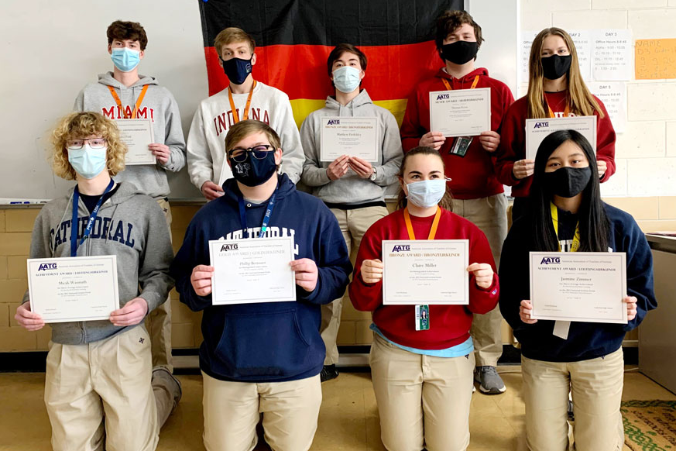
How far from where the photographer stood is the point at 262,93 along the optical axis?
3185mm

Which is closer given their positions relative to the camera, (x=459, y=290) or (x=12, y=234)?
(x=459, y=290)

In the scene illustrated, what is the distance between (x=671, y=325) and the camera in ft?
9.84

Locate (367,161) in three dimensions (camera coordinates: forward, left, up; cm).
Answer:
(296, -19, 41)

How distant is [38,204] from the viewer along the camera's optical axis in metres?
3.51

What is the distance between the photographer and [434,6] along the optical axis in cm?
338

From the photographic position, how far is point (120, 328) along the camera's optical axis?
7.56 ft

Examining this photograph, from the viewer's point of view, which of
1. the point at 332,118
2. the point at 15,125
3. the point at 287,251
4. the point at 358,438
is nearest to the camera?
the point at 287,251

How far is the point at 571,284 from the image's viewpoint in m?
1.99

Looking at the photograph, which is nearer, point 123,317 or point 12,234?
point 123,317

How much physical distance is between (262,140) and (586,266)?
153 centimetres

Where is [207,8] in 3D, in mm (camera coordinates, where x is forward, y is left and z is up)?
(3416, 958, 1585)

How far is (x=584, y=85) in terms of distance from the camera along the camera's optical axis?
2717 millimetres

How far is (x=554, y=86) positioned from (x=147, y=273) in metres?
2.52

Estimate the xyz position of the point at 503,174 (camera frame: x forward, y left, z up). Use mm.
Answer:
(2736, -975, 299)

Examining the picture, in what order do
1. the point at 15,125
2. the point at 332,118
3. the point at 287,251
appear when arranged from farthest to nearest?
the point at 15,125
the point at 332,118
the point at 287,251

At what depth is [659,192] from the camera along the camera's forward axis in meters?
3.49

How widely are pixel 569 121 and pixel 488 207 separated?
0.75m

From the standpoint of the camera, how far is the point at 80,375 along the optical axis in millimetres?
2236

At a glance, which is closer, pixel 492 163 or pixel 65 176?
pixel 65 176

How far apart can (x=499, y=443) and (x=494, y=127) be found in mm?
1881

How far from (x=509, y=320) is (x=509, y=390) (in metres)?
0.98

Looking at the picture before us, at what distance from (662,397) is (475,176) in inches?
70.2
